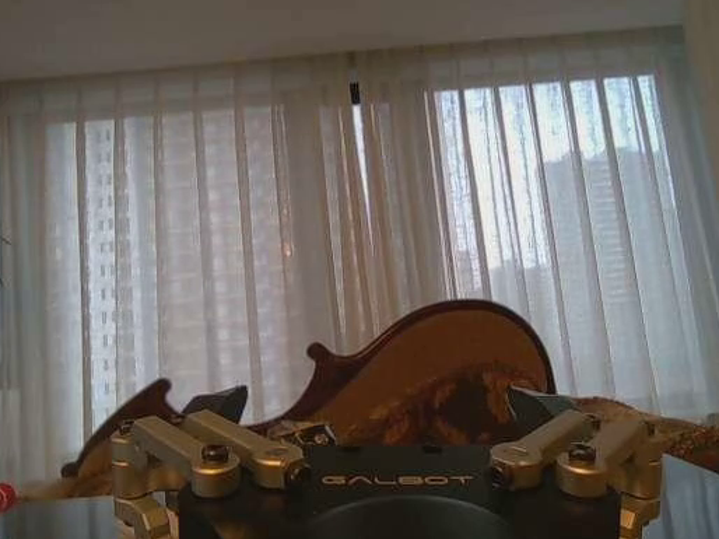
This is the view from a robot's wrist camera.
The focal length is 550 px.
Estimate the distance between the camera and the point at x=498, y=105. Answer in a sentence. The range from the camera to the point at x=498, y=105 is 2.67 m.
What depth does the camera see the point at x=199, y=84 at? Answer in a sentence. From where the picture was taken, the point at x=199, y=84 is about 2.61 m away.
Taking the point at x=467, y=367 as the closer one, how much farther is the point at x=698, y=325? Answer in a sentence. With the point at x=467, y=367 set to zero depth, the point at x=698, y=325 sits at 0.88 m.
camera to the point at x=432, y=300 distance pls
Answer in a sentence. From where the picture was taken, the point at x=432, y=300 is about 2.52 m away.
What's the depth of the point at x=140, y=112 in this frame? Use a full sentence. The distance between the camera and the point at x=140, y=112 comes out to 2.59 m.
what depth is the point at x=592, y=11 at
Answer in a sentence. In camera coordinates, the point at x=592, y=11 has a depth of 2.27 m.
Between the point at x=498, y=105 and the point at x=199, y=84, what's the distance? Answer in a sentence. A straight line from the point at x=498, y=105 to the point at x=199, y=84 would be 1.45 m long.
